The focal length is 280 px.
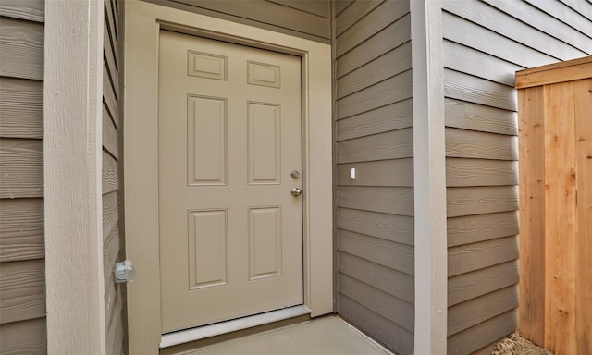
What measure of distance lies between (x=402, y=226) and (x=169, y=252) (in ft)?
4.42

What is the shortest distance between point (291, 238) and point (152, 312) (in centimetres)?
93

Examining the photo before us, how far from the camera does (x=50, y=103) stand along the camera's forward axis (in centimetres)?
66

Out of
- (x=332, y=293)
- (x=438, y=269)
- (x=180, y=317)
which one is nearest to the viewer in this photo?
(x=438, y=269)

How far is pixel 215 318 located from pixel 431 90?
1803 millimetres

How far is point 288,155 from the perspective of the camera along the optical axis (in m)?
1.98

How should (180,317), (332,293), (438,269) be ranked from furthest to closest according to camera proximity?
(332,293), (180,317), (438,269)

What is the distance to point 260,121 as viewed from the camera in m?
1.89

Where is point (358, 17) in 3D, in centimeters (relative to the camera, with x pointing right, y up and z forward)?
(41, 106, 184)

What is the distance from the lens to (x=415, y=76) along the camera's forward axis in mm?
1414

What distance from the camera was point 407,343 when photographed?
1511 millimetres

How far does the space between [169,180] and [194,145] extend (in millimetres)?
257

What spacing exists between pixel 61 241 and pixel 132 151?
0.90 m

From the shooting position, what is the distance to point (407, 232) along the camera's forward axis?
1512 millimetres

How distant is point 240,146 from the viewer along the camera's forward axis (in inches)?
72.1

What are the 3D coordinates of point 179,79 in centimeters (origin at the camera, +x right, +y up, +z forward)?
(-70, 59, 168)

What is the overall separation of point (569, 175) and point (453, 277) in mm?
845

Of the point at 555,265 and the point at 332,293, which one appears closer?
the point at 555,265

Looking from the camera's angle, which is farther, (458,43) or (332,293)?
(332,293)

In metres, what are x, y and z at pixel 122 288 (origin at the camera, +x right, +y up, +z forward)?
(-0.89, -0.57, 1.44)

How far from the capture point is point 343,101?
1990 mm

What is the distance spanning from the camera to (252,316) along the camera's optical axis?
185cm
